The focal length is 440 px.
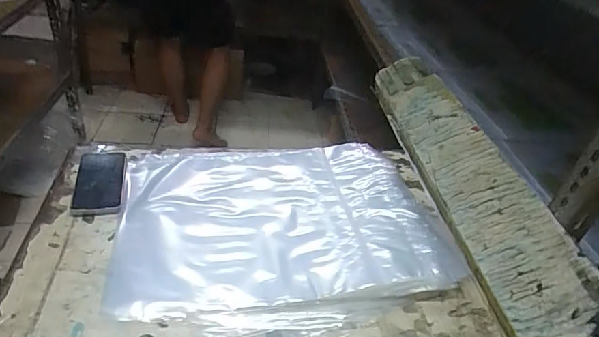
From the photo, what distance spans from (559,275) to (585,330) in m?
0.020

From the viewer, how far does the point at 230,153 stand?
87.2 centimetres

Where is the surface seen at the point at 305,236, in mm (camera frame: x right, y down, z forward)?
(9, 111, 717)

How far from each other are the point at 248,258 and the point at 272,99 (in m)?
2.054

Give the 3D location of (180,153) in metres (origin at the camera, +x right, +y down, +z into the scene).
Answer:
(-0.234, -0.029, 0.863)

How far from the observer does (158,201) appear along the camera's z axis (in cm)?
74.7

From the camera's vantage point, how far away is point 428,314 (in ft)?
2.052

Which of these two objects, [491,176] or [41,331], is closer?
[491,176]

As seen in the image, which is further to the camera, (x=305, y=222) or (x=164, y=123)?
(x=164, y=123)

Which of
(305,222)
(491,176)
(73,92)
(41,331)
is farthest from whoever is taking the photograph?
(73,92)

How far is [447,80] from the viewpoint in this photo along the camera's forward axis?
122.8 cm

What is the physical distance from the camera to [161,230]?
2.303 ft

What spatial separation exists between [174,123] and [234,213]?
1.752 meters

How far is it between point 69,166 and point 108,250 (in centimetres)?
22.5

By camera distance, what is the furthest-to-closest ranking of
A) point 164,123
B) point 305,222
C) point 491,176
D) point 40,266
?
point 164,123 > point 305,222 > point 40,266 > point 491,176

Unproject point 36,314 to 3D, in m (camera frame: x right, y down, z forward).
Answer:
(-0.338, 0.187, 0.566)

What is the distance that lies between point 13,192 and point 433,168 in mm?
1947

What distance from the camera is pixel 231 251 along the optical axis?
0.687 metres

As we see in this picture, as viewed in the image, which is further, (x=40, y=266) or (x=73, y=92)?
(x=73, y=92)

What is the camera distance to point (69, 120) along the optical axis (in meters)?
1.925

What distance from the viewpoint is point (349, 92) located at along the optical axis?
1987mm

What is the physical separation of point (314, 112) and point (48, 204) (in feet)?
6.041

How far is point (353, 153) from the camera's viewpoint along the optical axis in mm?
872
